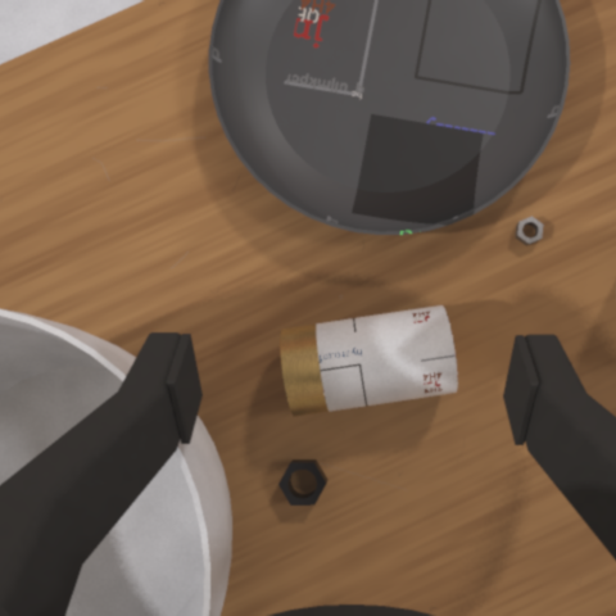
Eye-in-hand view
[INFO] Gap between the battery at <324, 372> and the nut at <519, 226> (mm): 44
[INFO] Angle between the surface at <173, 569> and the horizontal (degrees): 0
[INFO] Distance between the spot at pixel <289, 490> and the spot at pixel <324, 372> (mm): 53
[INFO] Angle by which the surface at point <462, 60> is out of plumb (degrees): 90
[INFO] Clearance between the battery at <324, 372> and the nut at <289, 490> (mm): 19
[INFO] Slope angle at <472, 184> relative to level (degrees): 30
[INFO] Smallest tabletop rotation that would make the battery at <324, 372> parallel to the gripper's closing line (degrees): 9
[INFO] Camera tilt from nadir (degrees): 7
